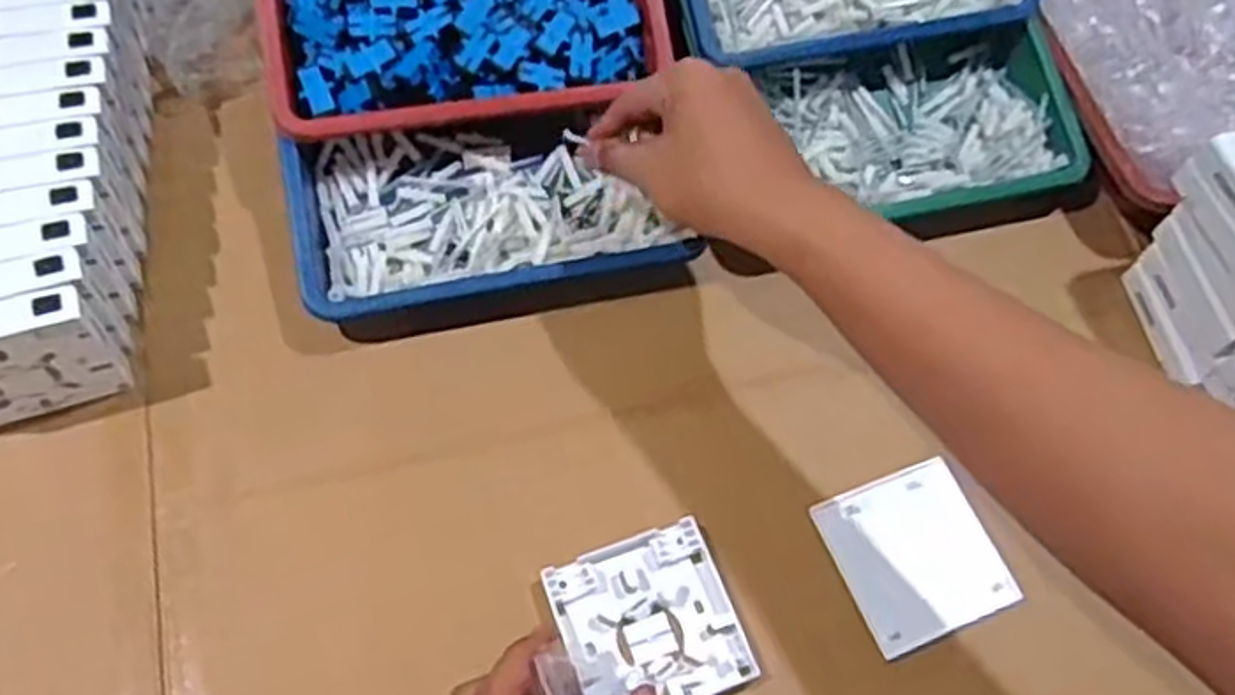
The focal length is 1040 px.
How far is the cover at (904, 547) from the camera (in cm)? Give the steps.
Endpoints: (877, 480), (954, 633)
True size ≈ 9.4 cm
Size in pixels = √((954 − 877)² + (633 − 480)²) = 171 px
Distance = focal length × true size / size in pixels = 1040 × 9.4 / 171 = 57.2 cm
